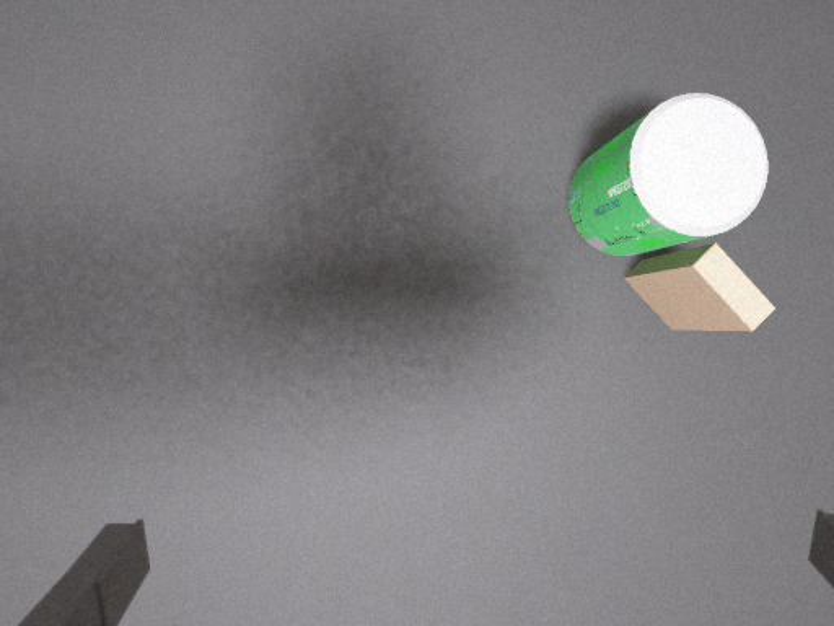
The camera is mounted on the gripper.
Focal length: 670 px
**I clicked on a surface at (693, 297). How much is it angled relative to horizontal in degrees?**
90

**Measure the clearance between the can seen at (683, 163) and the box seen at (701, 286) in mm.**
5

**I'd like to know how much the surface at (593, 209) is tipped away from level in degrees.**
90

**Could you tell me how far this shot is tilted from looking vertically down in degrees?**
5

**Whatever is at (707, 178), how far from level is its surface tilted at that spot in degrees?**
0

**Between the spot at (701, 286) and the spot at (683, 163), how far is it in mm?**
69

